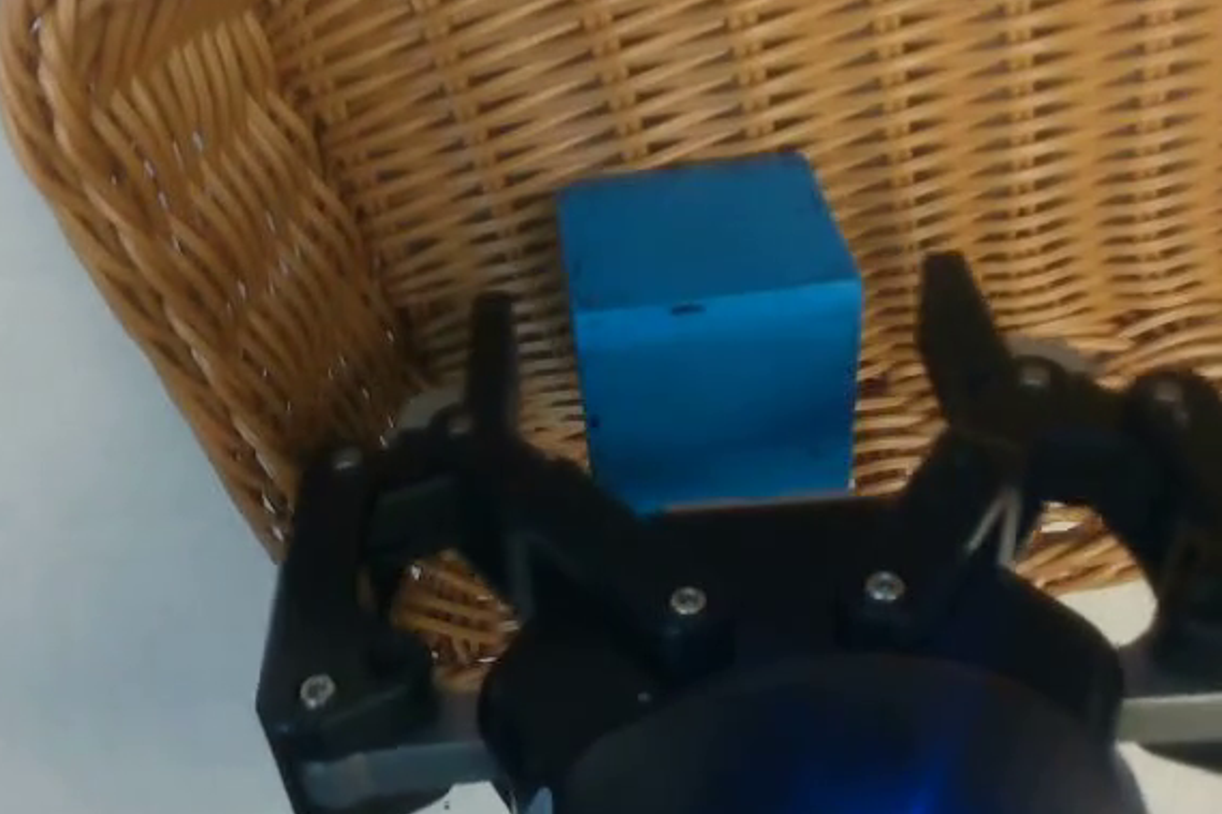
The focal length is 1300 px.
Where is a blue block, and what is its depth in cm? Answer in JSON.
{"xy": [709, 374], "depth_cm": 23.7}
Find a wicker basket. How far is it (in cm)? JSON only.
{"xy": [170, 226], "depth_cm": 22.8}
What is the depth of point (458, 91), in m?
0.26
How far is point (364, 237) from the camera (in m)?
0.28
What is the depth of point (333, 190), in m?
0.27
